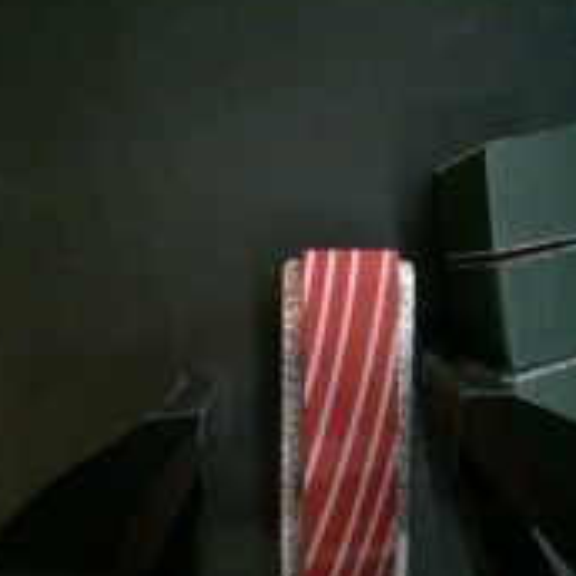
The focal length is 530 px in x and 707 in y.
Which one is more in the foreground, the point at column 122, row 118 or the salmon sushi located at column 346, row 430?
salmon sushi located at column 346, row 430
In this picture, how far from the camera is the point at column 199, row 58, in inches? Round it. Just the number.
7
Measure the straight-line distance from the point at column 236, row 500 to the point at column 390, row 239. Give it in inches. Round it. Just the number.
3
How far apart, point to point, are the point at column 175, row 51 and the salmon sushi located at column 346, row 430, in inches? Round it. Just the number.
4
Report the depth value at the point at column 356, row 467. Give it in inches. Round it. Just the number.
5
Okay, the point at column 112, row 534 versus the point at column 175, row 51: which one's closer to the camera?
point at column 112, row 534
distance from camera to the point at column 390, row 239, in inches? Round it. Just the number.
7
